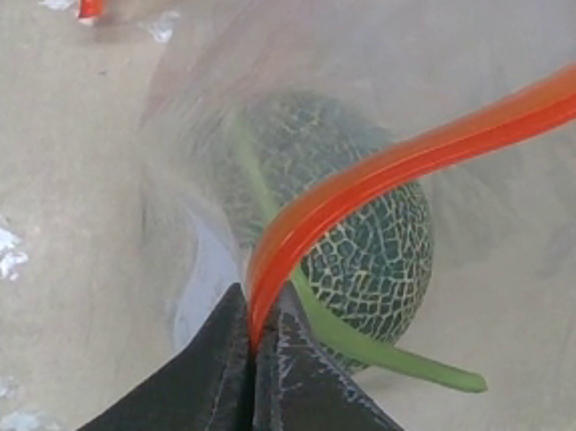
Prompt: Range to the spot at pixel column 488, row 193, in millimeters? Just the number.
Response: 408

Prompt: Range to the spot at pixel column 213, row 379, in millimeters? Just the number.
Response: 95

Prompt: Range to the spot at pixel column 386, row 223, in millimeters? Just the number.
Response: 300

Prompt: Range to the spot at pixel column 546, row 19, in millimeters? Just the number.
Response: 413

